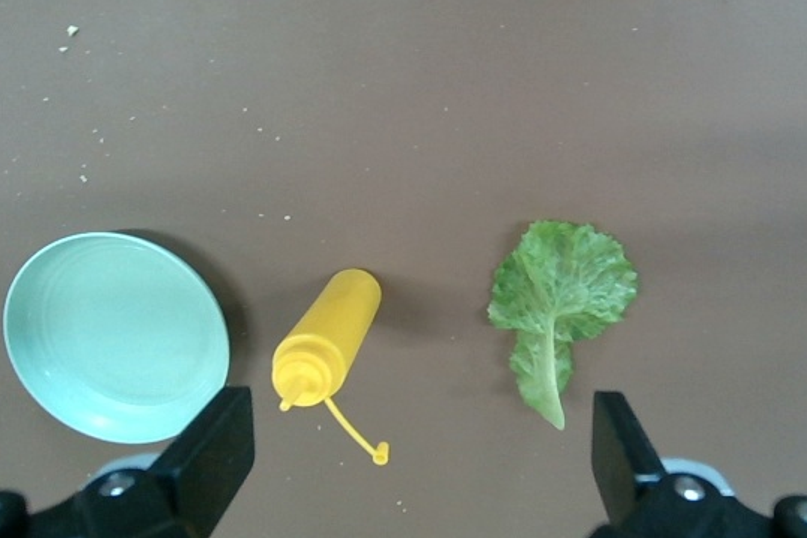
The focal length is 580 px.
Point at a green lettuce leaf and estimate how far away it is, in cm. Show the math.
Position in the image: (568, 283)
Edge pixels: (515, 374), (594, 229)
Size in pixels = √((594 - 515)² + (374 - 229)²) = 165 px
Real size ≈ 13.9 cm
Depth = focal length · real size / size in pixels = 580 · 13.9 / 165 = 48.9 cm
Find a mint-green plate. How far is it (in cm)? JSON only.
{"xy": [114, 328], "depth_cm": 51.7}
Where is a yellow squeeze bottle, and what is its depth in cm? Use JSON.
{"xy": [315, 355], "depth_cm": 35.4}
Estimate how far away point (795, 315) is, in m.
0.492
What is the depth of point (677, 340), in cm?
50.2
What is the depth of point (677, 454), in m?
0.527
